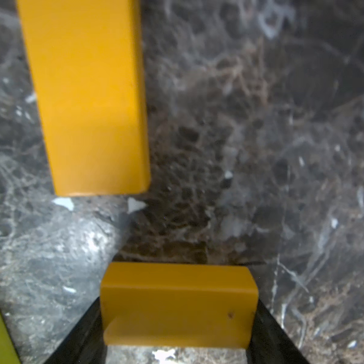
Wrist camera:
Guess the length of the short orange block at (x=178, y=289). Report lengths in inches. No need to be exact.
roughly 2 in
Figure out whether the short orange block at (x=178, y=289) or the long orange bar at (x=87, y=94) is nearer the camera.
the long orange bar
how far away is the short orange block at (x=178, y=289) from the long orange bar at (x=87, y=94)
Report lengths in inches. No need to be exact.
roughly 3 in
